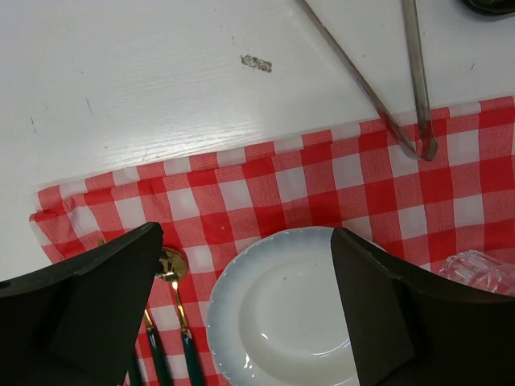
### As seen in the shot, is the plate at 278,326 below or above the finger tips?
below

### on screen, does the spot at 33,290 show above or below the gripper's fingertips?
below

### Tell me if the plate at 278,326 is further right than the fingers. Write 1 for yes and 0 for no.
1

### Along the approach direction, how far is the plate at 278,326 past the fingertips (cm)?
2.6 centimetres

